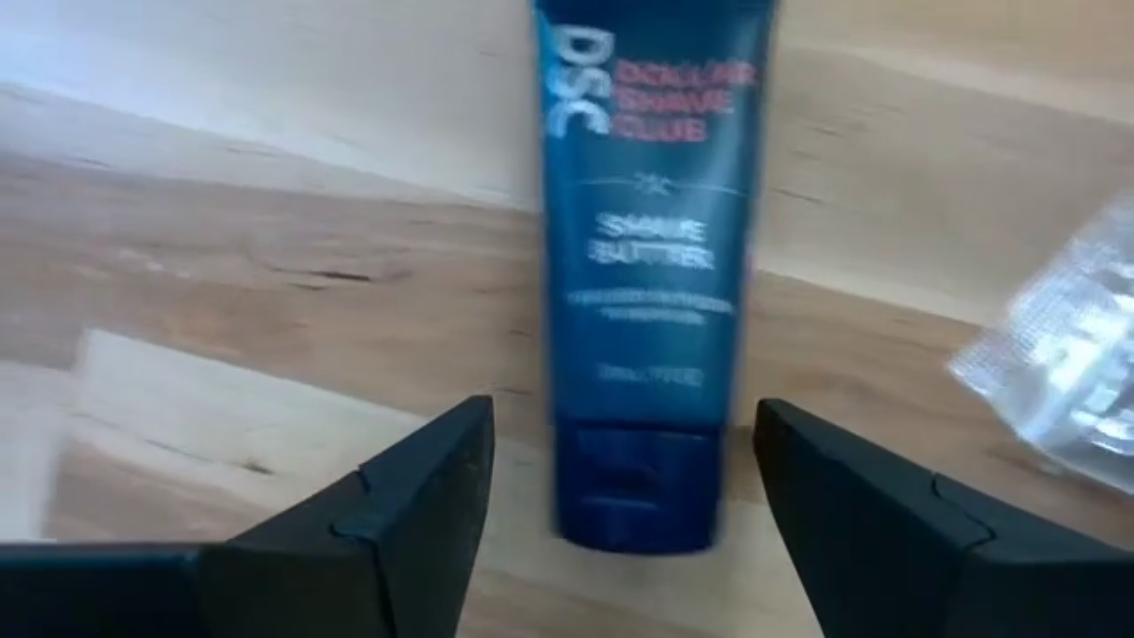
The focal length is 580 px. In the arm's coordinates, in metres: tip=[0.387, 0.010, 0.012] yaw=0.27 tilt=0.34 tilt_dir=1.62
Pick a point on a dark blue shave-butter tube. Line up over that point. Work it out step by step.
Dark blue shave-butter tube: pixel (642, 266)
Spot straight below the gripper: (623, 423)
Gap right in the image: about -0.001 m
Gap up in the image: about 0.028 m
Image right, in the arm's axes = (cos(yaw), sin(yaw)) = (cos(0.27), sin(0.27)) = (0.964, 0.267)
Image up, in the arm's axes = (-sin(yaw), cos(yaw)) = (-0.267, 0.964)
Move = gap right * image right + gap up * image up = -0.001 * (0.964, 0.267) + 0.028 * (-0.267, 0.964) = (-0.008, 0.027) m
New position = tip + move = (0.387, 0.010) + (-0.008, 0.027) = (0.379, 0.037) m
Distance to move = sqrt((-0.008)^2 + 0.027^2) = 0.028 m
Lined up before the move (within 0.02 m)? 0.028 >= 0.02, so no
